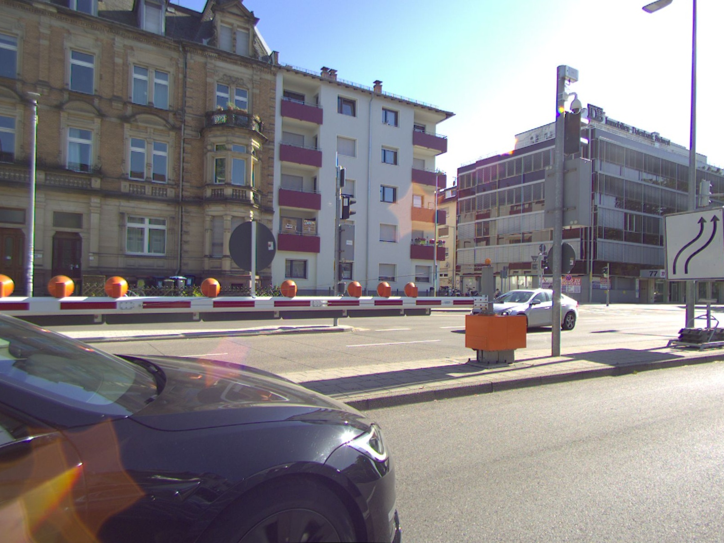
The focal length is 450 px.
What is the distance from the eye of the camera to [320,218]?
97.6ft

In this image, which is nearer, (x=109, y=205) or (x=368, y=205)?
(x=109, y=205)

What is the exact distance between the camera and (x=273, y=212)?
91.6 ft

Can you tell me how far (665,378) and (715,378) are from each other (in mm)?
790

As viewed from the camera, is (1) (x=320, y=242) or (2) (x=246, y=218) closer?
(2) (x=246, y=218)

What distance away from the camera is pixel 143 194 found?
2380cm

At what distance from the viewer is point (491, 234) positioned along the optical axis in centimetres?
5540

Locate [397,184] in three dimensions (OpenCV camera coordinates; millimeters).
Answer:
(2555, -6157, 33132)

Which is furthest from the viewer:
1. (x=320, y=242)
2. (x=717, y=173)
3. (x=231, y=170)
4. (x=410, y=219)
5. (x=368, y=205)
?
(x=717, y=173)

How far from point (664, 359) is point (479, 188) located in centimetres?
5078

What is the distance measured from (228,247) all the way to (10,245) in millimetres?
10364

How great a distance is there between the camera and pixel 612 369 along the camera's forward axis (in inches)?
298

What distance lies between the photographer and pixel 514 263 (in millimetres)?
52514

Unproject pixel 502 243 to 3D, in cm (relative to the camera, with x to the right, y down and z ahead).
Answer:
(1665, -325, 5382)

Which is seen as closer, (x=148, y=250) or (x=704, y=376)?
(x=704, y=376)

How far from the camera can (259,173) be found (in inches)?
1078

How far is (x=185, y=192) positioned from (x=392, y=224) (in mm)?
14841

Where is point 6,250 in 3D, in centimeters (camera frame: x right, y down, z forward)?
(-1739, -97, 2100)

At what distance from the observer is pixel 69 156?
2261 cm

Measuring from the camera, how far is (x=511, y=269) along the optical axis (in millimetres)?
52749

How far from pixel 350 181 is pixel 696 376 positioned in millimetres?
25863

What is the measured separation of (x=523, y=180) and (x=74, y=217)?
4456cm

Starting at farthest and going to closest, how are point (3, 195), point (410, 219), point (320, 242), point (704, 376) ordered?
1. point (410, 219)
2. point (320, 242)
3. point (3, 195)
4. point (704, 376)
